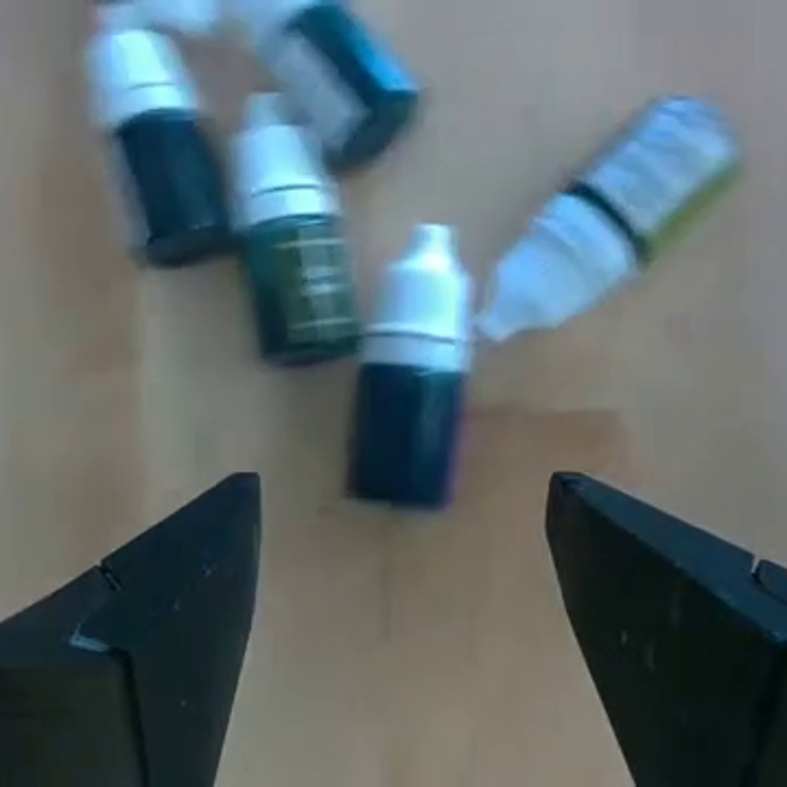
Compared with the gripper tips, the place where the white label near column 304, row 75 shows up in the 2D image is higher.
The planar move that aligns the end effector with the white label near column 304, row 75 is 19 mm left and 64 mm up.
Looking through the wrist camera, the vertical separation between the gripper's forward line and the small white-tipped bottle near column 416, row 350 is 20 mm up.
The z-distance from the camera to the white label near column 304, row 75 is 127 mm.
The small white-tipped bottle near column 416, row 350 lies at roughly 121 mm from the camera.
